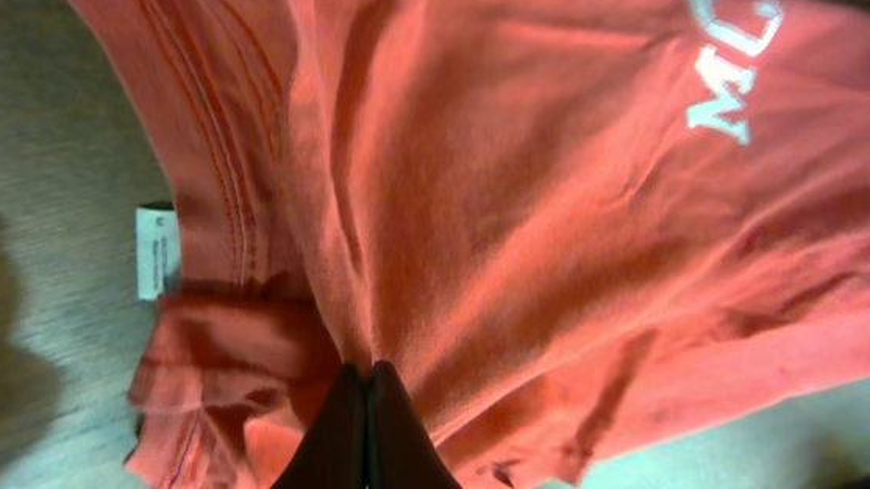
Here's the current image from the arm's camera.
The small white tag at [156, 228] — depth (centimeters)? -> 15.9
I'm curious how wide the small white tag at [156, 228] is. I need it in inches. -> 0.5
